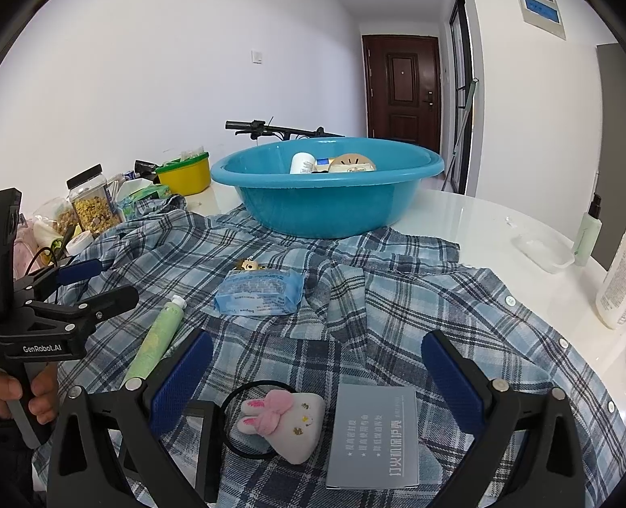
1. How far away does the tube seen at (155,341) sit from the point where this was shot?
16.9 centimeters
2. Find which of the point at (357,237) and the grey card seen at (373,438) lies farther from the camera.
the point at (357,237)
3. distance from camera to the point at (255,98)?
118.3 centimeters
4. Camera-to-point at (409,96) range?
308.6 centimeters
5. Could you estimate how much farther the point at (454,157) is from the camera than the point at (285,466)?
243.9 centimeters
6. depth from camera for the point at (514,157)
100.6 centimeters
